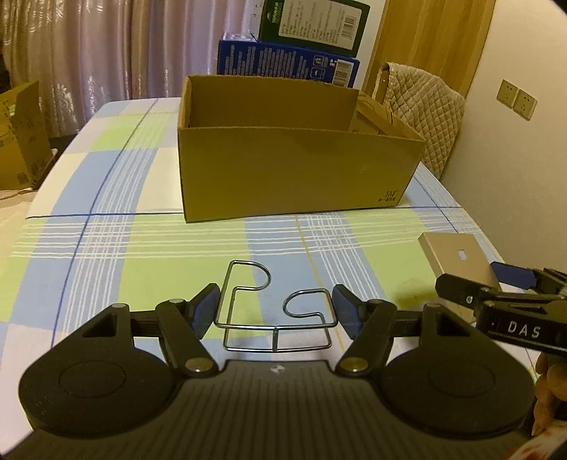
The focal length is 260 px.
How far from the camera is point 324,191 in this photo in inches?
13.53

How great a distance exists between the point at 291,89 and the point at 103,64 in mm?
1339

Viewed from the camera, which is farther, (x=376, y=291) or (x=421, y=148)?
(x=421, y=148)

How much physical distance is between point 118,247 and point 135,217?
53mm

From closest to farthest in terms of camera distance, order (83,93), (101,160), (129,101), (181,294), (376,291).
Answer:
(181,294) < (376,291) < (101,160) < (129,101) < (83,93)

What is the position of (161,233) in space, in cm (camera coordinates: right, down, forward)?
(-14.2, 1.0, 30.3)

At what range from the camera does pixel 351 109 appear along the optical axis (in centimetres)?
48.9

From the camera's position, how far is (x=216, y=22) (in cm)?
106.1

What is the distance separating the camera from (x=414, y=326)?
86mm

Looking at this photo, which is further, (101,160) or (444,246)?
(101,160)

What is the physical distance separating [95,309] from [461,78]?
1.209 m

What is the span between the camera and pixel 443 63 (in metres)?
0.664

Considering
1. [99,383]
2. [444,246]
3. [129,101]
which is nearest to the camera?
[99,383]

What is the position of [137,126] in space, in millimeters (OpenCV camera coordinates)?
(-299, -211, 483)

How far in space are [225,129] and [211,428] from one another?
247mm

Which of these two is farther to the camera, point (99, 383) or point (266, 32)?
point (266, 32)

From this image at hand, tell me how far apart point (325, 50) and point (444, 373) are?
540 mm

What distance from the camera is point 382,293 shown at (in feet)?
0.942

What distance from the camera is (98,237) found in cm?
27.7

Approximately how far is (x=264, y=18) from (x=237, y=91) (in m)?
0.154

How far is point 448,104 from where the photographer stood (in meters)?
0.725

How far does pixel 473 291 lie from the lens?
0.138 meters

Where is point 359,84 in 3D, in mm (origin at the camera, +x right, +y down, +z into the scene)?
(263, -451, 737)
